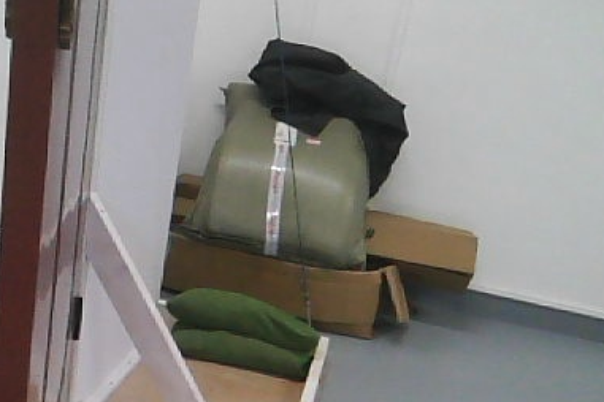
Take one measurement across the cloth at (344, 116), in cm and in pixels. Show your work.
Real size ≈ 62.1 cm
Edge pixels: (265, 51), (395, 157)
Apparent size = √((395 - 265)² + (157 - 51)²) = 168 px
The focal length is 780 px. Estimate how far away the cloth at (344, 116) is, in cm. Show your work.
Distance from the camera = focal length · real size / apparent size = 780 · 62.1 / 168 = 288.3 cm
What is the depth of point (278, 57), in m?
2.90
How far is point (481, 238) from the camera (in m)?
3.24
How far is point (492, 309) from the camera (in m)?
3.34
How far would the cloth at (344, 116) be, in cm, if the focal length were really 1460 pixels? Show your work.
Distance from the camera = focal length · real size / apparent size = 1460 · 62.1 / 168 = 539.7 cm
